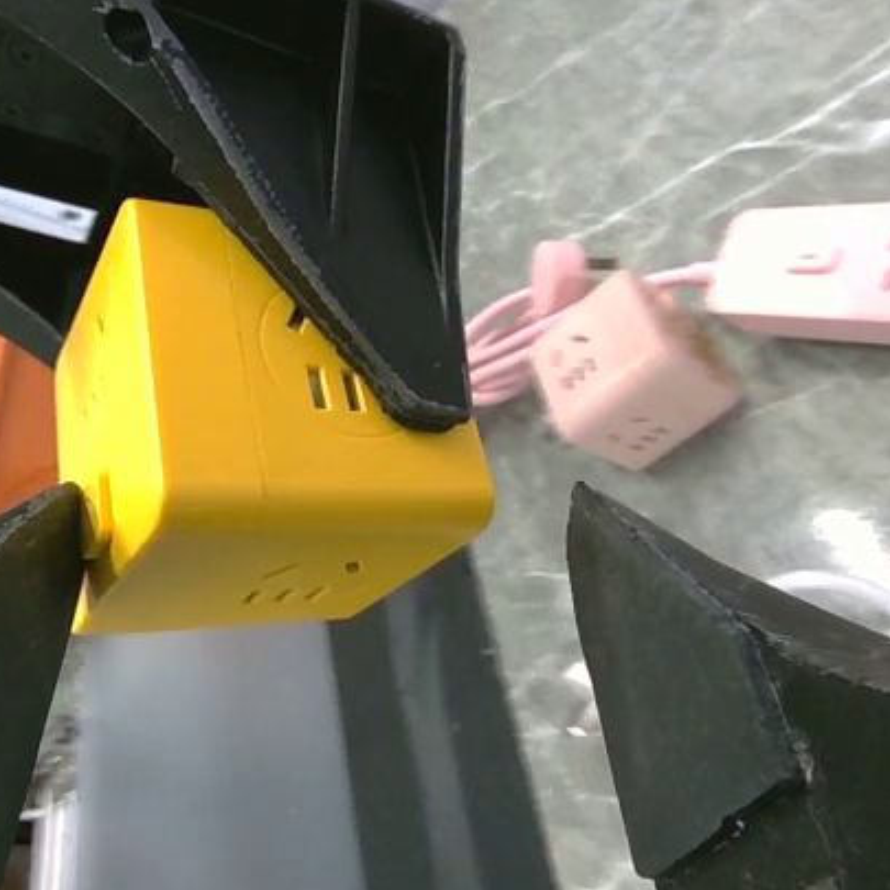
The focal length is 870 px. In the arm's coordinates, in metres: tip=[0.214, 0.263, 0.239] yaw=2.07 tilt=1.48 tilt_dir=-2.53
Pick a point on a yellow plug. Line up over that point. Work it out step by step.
Yellow plug: pixel (253, 488)
Where the gripper would land: (324, 504)
Gap right in the image ≈ 0.014 m (measured parallel to the ground, though from here the point appears left of the landing spot)
Gap up in the image ≈ -0.009 m
Image right, in the arm's axes = (cos(yaw), sin(yaw)) = (cos(2.07), sin(2.07)) = (-0.479, 0.878)
Image up, in the arm's axes = (-sin(yaw), cos(yaw)) = (-0.878, -0.479)
Move = gap right × image right + gap up × image up = 0.014 × (-0.479, 0.878) + (-0.009) × (-0.878, -0.479) = (0.001, 0.017) m
New position = tip + move = (0.214, 0.263) + (0.001, 0.017) = (0.215, 0.280) m
Length of the move = √(0.001² + 0.017²) = 0.017 m
Lined up before moving (within 0.02 m)? 0.017 < 0.02, so yes
